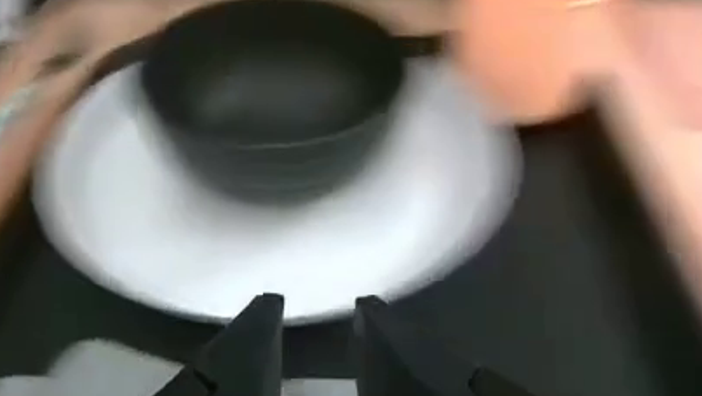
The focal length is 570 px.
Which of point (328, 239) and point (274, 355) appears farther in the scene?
point (328, 239)

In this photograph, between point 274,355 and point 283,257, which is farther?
point 283,257

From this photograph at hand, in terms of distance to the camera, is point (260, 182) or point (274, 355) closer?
point (274, 355)

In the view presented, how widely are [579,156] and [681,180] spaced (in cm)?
5.9

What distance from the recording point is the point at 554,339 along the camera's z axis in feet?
0.91

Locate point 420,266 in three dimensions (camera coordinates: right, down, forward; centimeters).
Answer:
(3.3, 3.3, 28.2)

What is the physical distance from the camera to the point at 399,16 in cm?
49.9

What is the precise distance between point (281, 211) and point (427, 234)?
0.08 meters

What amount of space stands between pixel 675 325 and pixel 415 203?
0.13 m

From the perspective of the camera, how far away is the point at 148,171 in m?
0.33

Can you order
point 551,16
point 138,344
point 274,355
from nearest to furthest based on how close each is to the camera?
point 274,355 < point 138,344 < point 551,16

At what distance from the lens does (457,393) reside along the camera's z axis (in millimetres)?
68

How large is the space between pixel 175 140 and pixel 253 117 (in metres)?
0.08

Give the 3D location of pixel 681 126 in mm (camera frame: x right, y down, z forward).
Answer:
(215, -46, 407)

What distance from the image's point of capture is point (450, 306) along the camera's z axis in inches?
11.32

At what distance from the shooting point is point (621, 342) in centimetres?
27.9

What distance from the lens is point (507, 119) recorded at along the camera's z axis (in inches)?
15.08

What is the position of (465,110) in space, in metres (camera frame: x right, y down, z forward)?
(0.068, -0.053, 0.362)

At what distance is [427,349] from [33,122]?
383mm

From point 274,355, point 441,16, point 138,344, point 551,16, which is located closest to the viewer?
point 274,355

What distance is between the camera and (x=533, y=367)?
266 millimetres

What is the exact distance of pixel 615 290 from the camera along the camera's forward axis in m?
0.30

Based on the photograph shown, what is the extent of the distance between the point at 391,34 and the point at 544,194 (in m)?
0.13
